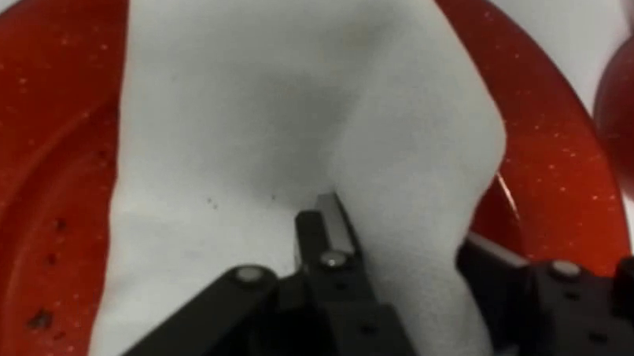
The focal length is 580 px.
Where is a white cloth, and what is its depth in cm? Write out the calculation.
Pixel: (307, 93)
Endpoints: (120, 139), (497, 165)
Apparent span = sqrt((497 - 120)**2 + (165 - 139)**2) = 378 px
Real span ~ 10.6 cm
Depth = focal length * real span / apparent span = 580 * 10.6 / 378 = 16.3 cm
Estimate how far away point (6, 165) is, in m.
0.172
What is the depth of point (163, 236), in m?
0.175
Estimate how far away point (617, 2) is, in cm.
22.9
